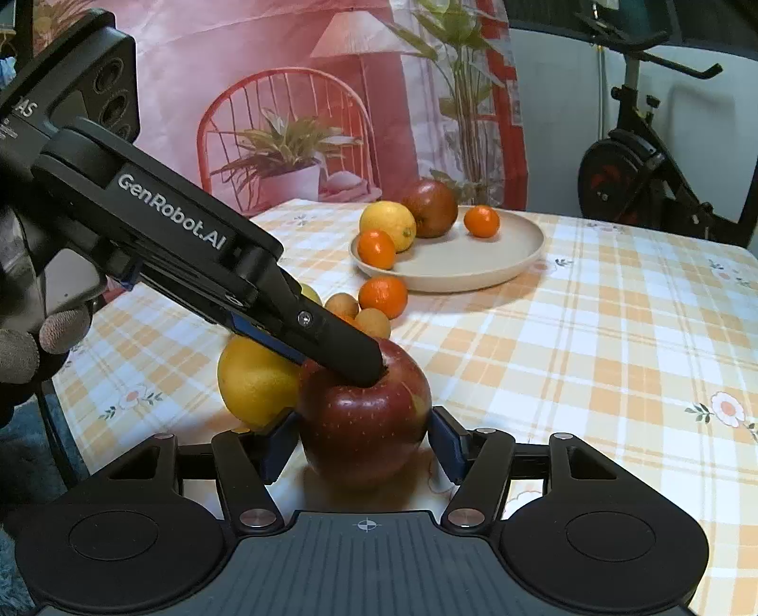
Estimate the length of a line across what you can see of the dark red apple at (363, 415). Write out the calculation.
Actual size ≈ 5.0 cm
Edge pixels: (301, 435), (430, 395)
Apparent size = √((430 - 301)² + (435 - 395)²) = 135 px
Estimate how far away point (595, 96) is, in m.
1.046
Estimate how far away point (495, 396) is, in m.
0.189
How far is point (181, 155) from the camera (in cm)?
61.9
